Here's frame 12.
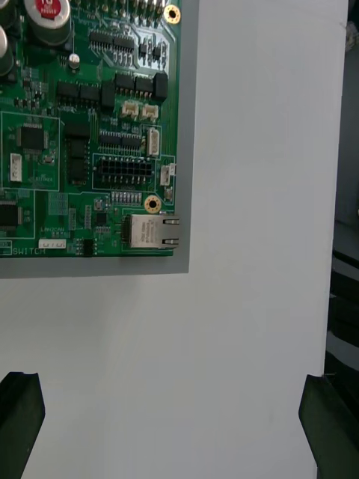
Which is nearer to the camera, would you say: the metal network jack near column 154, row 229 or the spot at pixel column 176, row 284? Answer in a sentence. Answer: The metal network jack near column 154, row 229 is nearer the lens.
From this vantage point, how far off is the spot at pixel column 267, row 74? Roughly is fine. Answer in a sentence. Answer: That's 33 cm.
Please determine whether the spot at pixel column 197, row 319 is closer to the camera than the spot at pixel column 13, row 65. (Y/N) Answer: N
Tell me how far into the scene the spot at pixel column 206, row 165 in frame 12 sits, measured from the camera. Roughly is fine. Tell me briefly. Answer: About 31 cm from the camera.
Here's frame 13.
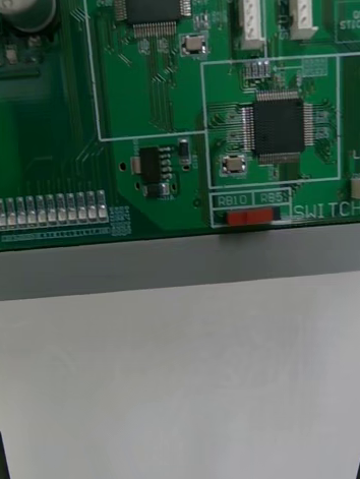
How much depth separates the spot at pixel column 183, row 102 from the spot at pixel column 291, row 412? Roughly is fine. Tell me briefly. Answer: Estimated 16 cm.
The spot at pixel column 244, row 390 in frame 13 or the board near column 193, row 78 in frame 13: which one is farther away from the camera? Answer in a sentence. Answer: The spot at pixel column 244, row 390 in frame 13 is more distant.
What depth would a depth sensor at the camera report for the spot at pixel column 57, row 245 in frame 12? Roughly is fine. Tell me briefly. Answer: Looks like 15 cm.
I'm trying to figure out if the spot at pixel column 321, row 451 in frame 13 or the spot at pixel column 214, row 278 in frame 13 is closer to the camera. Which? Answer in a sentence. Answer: The spot at pixel column 214, row 278 in frame 13 sits closer.
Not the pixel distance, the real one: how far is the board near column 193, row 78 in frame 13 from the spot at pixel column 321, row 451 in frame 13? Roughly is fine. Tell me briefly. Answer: About 25 cm apart.
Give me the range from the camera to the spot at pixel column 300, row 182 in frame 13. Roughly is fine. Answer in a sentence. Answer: That's 8 cm.
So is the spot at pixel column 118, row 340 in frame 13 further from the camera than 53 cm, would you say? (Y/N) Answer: N
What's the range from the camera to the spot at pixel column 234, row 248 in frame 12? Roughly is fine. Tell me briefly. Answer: 33 cm from the camera.
